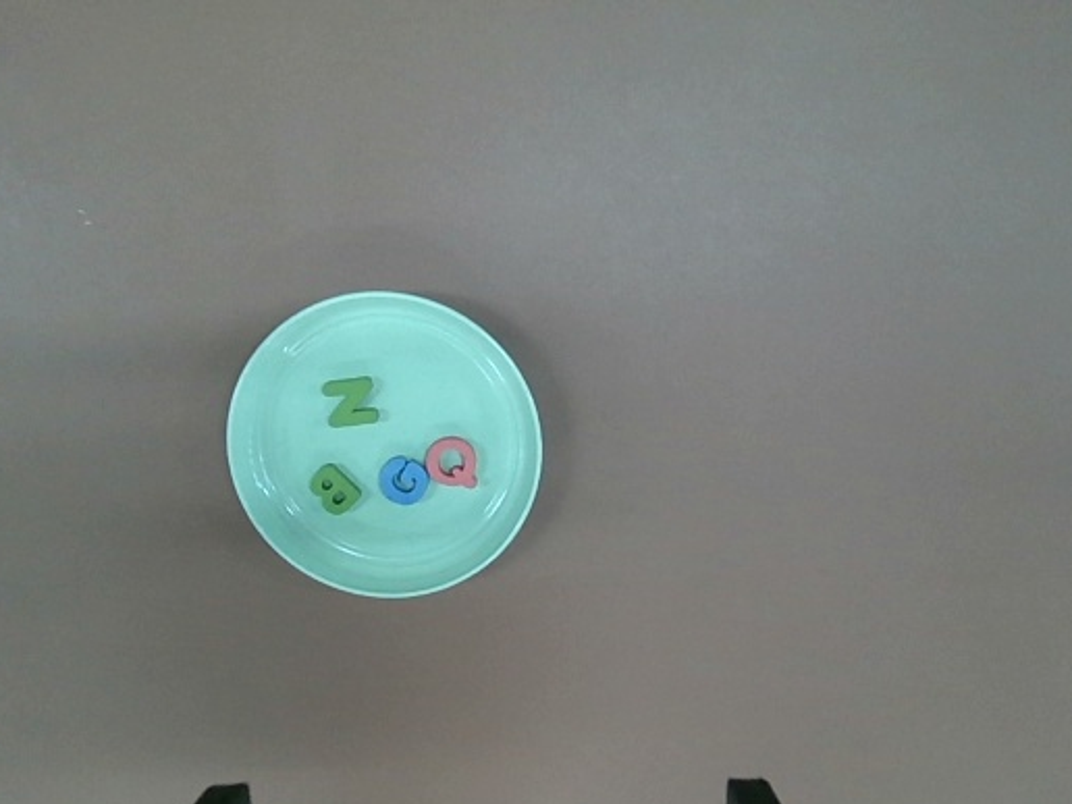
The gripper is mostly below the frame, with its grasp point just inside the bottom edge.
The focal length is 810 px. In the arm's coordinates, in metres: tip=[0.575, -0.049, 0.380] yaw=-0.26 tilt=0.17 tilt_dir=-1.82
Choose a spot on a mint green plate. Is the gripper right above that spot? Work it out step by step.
Mint green plate: at (443, 379)
Spot straight below the gripper: (518, 434)
Gap right in the image ~ -0.047 m
Gap up in the image ~ 0.036 m
Image right, in the arm's axes = (cos(yaw), sin(yaw)) = (cos(-0.26), sin(-0.26)) = (0.966, -0.257)
Image up, in the arm's axes = (-sin(yaw), cos(yaw)) = (0.257, 0.966)
Move = gap right * image right + gap up * image up = -0.047 * (0.966, -0.257) + 0.036 * (0.257, 0.966) = (-0.036, 0.047) m
Target = tip + move = (0.575, -0.049) + (-0.036, 0.047) = (0.539, -0.002) m
Distance to move = sqrt((-0.036)**2 + 0.047**2) = 0.059 m
Lined up (within 0.02 m)? 0.059 >= 0.02, so no
